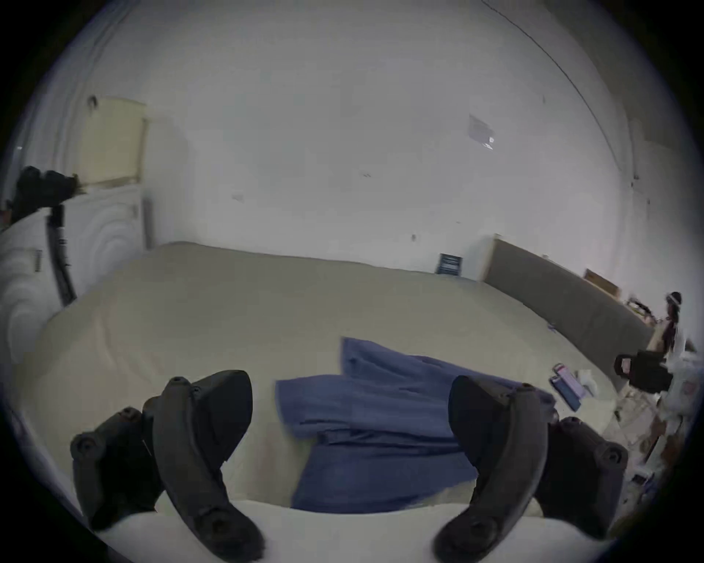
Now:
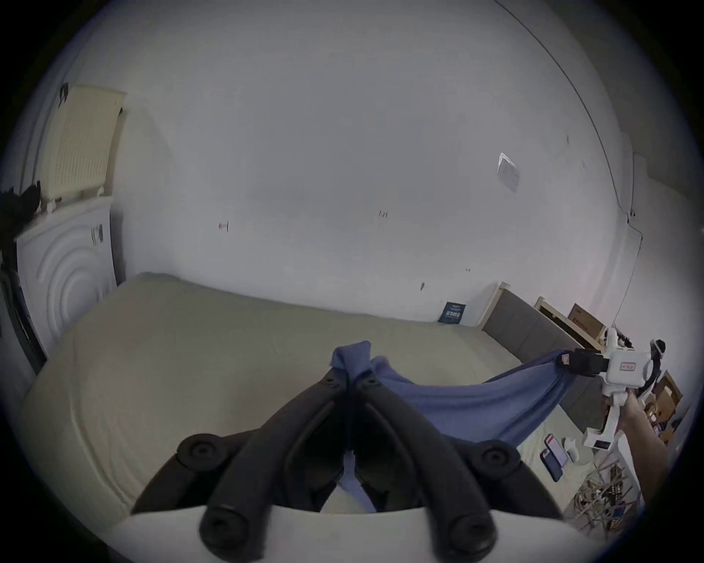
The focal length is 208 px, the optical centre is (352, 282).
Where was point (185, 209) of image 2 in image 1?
[205, 189]
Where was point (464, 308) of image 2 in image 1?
[461, 261]
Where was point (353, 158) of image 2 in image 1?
[335, 134]
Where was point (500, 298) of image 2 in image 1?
[496, 248]
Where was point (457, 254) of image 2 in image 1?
[442, 207]
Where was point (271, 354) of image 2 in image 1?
[274, 281]
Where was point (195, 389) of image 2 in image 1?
[208, 298]
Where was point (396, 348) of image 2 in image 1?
[388, 284]
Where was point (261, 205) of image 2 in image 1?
[266, 178]
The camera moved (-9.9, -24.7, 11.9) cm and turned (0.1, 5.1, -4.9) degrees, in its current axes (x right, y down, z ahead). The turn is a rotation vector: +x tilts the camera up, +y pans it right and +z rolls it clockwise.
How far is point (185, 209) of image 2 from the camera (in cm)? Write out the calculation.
In image 1: (205, 189)
Lens distortion: too large to triangulate
Depth by eye: about 64.9 cm
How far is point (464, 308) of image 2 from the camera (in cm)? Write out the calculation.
In image 1: (461, 261)
Lens distortion: too large to triangulate
Depth by eye: about 119.8 cm
